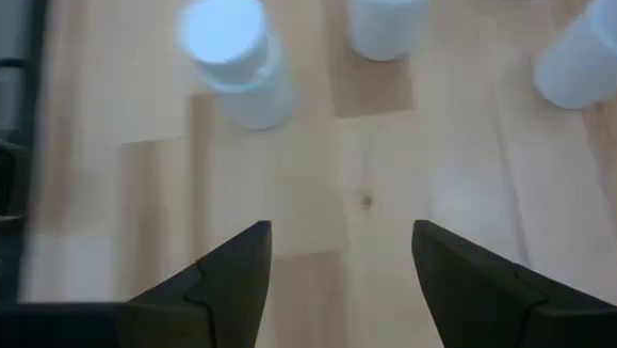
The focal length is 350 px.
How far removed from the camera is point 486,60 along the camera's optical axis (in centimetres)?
19.9

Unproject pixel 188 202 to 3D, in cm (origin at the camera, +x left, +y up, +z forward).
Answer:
(6.9, -1.6, 19.9)

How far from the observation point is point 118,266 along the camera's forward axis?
194 mm

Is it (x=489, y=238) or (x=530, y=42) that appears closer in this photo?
(x=489, y=238)

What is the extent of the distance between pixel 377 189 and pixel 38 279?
199 millimetres

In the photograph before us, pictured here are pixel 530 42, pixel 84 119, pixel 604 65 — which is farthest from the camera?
pixel 84 119

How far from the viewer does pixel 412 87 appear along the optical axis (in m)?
0.200

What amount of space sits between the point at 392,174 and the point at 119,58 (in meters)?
0.192

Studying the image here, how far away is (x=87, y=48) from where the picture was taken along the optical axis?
0.767ft

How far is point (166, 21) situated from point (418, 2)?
0.163 metres

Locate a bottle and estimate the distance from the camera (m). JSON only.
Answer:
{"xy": [229, 48], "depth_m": 0.137}

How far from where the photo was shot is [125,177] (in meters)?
0.207

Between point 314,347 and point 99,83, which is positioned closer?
point 314,347

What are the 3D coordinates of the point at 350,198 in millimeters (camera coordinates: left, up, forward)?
(-23, -13, 189)

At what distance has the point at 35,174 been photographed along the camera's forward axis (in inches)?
8.33

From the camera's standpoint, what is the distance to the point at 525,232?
0.175 metres

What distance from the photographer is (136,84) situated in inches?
8.72

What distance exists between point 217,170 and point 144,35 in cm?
11.0
